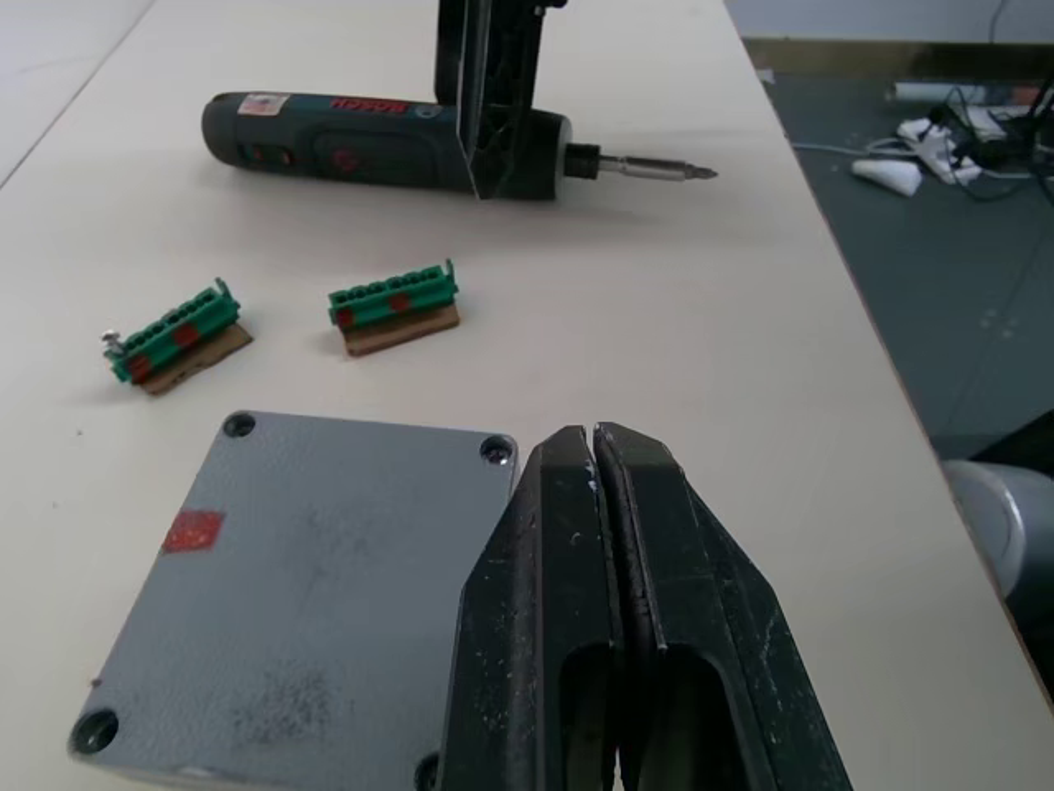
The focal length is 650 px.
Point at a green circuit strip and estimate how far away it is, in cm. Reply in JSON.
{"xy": [425, 289], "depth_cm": 22.9}
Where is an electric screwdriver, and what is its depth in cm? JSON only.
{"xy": [346, 139], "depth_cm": 26.9}
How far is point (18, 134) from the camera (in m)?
0.319
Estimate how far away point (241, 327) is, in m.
0.237
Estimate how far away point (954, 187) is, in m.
1.287
